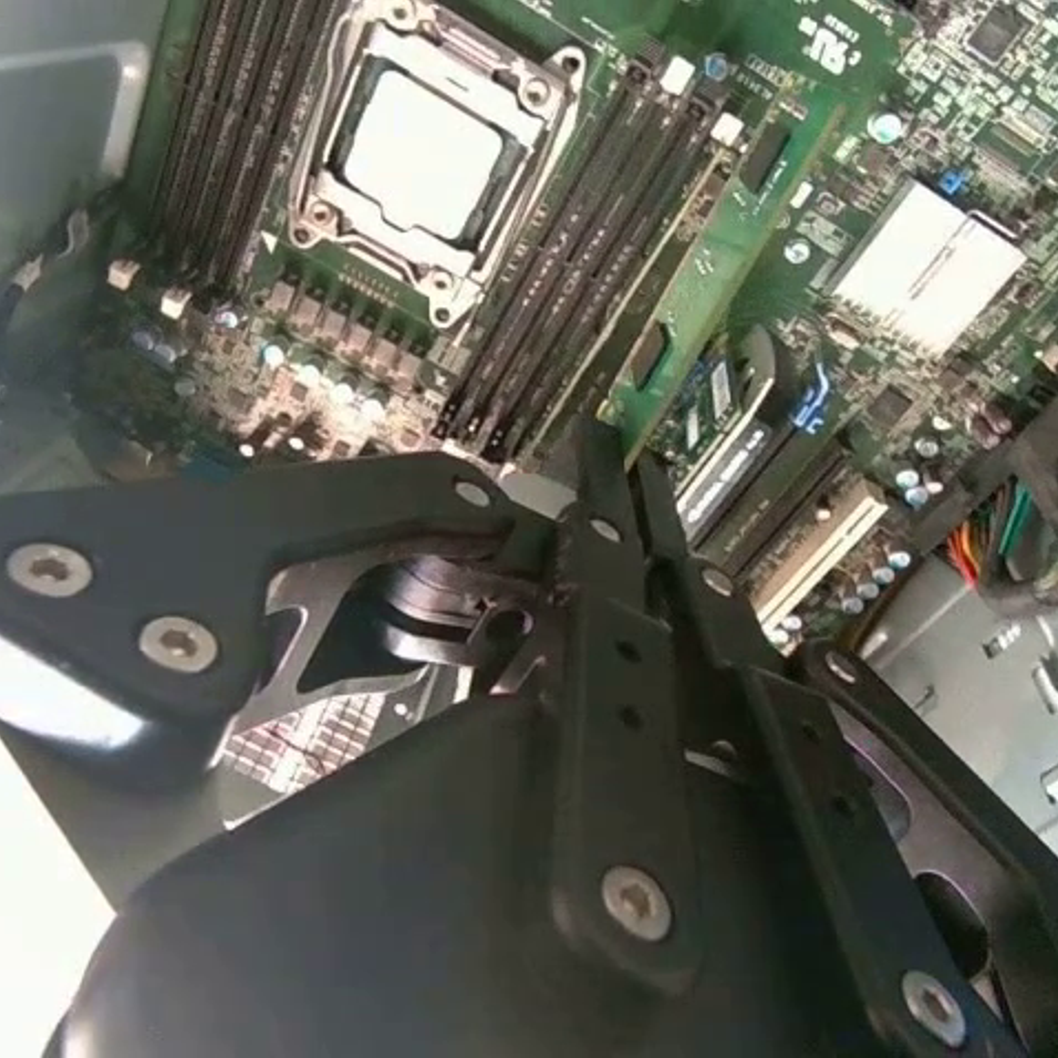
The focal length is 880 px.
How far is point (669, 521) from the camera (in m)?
0.15
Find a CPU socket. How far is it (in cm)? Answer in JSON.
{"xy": [437, 138], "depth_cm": 27.8}
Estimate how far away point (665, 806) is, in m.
0.08
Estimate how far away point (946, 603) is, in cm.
32.4
